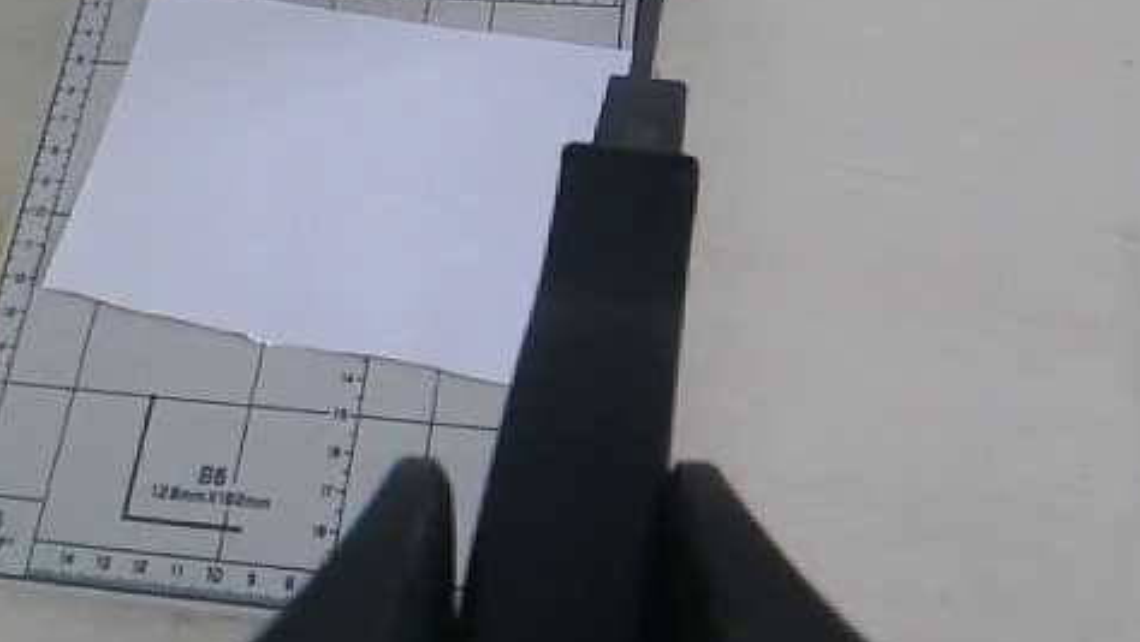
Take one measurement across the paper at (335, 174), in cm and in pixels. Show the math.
Actual size ≈ 10.2 cm
Endpoints: (307, 344), (362, 17)
Size in the image = √((362 - 307)² + (344 - 17)²) = 332 px
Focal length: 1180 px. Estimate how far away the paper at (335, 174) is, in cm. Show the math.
Distance = focal length × actual size / size in the image = 1180 × 10.2 / 332 = 36.3 cm
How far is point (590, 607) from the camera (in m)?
0.101
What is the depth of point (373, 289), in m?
0.332
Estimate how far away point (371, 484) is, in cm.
31.3
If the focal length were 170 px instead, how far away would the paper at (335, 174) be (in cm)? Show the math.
Distance = focal length × actual size / size in the image = 170 × 10.2 / 332 = 5.2 cm
